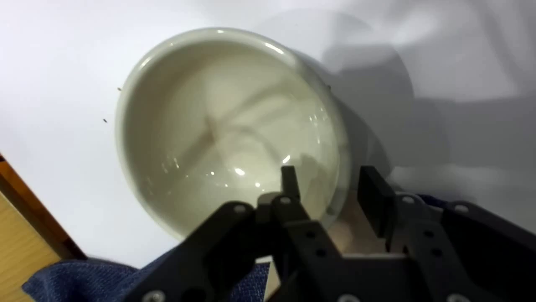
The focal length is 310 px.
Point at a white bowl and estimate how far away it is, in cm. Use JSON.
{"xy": [228, 114], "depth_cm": 18.8}
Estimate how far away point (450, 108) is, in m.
0.184
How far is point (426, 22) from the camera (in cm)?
17.0
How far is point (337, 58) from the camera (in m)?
0.187
